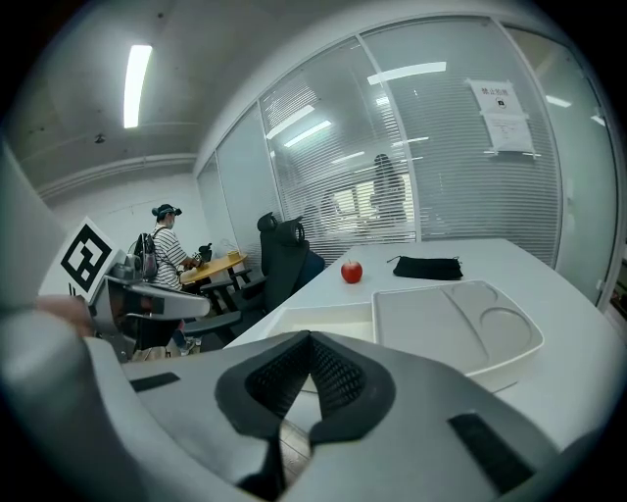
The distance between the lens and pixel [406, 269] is 50.3 centimetres.
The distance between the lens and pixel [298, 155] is 106.0 centimetres.
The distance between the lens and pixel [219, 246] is 232.7 centimetres.
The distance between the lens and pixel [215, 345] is 66.6 centimetres.
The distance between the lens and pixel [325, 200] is 107.5 centimetres.
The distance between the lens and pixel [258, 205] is 146.4 centimetres.
